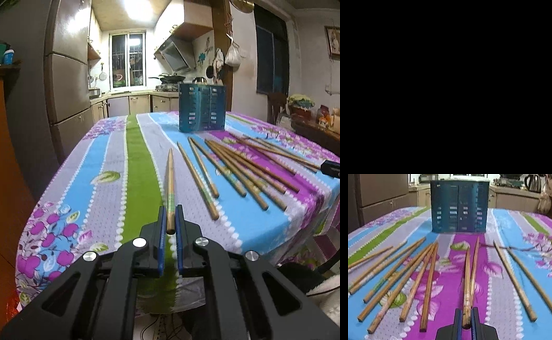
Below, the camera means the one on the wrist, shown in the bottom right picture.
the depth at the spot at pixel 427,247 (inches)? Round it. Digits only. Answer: 14
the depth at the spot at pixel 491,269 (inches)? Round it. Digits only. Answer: 11
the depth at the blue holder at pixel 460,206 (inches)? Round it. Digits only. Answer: 16
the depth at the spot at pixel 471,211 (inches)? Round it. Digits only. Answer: 16
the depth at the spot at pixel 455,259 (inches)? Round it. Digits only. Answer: 12
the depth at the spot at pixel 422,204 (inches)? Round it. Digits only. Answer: 73
